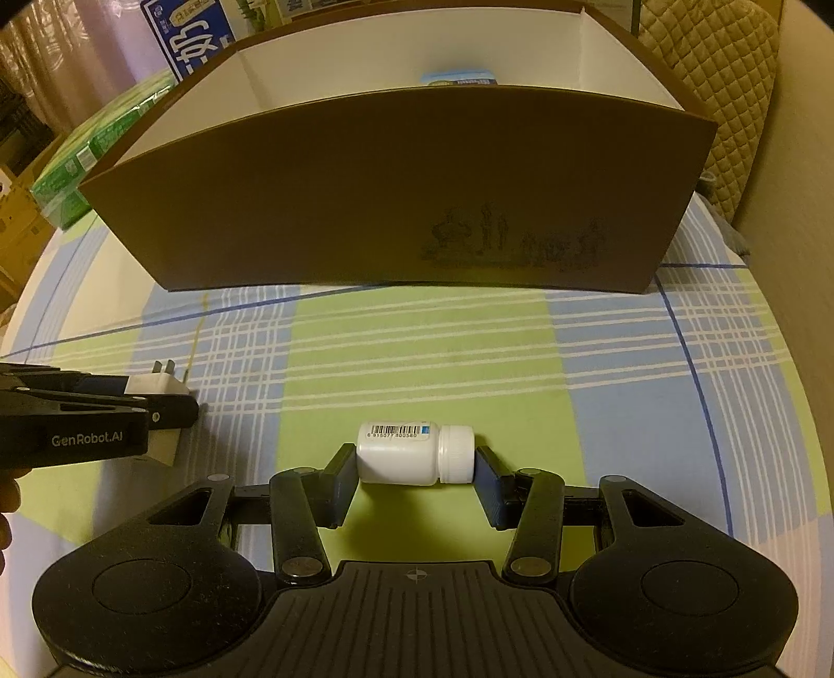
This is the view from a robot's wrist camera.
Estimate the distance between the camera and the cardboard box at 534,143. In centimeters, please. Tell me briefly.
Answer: 12.8 centimeters from the camera.
